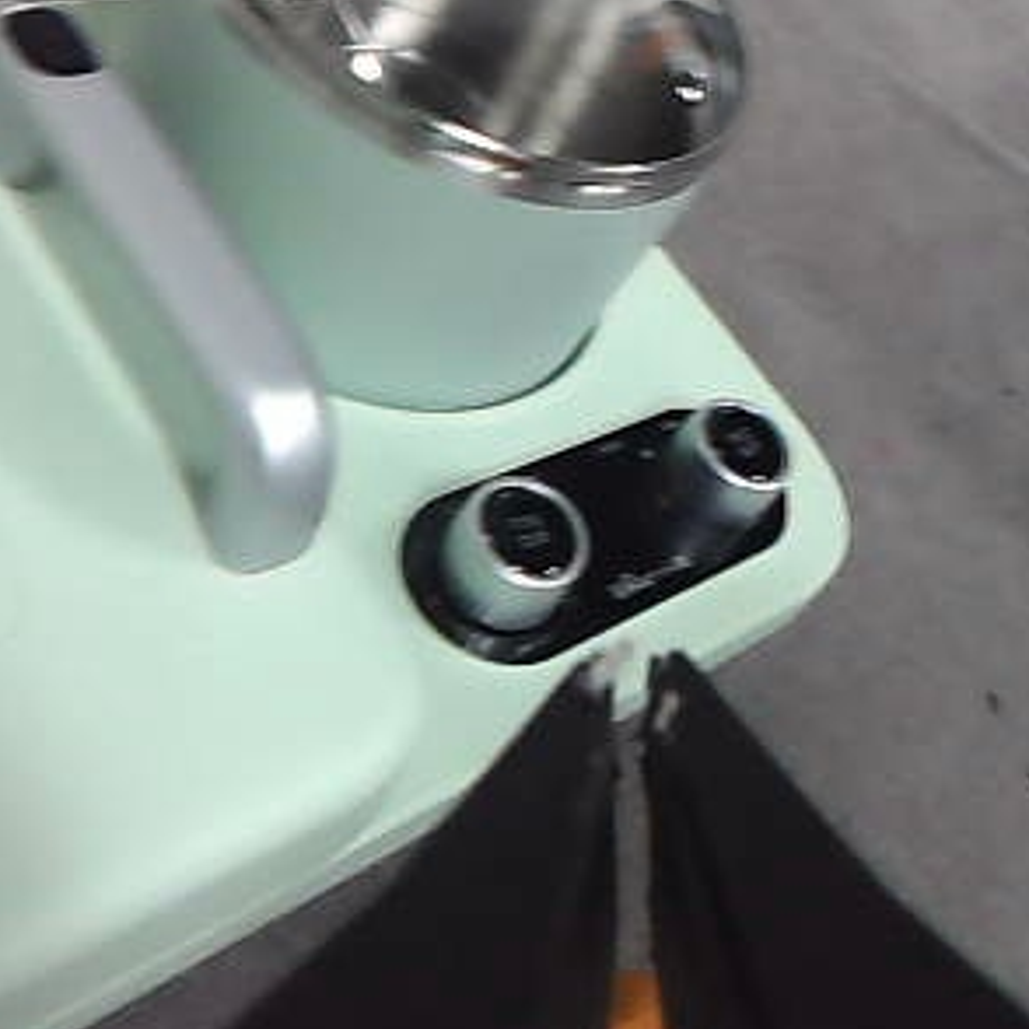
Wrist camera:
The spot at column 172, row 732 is 0.089 m above the work surface.
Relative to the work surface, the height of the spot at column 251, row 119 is 0.122 m.
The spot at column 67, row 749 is 0.088 m above the work surface.
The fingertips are 0.263 m off the work surface.
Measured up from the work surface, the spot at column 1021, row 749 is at 0.000 m.
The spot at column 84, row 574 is 0.089 m above the work surface.
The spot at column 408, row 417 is 0.058 m above the work surface.
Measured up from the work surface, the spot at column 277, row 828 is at 0.086 m.
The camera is 0.359 m above the work surface.
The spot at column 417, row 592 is 0.060 m above the work surface.
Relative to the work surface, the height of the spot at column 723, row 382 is 0.058 m.
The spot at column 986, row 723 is 0.000 m above the work surface.
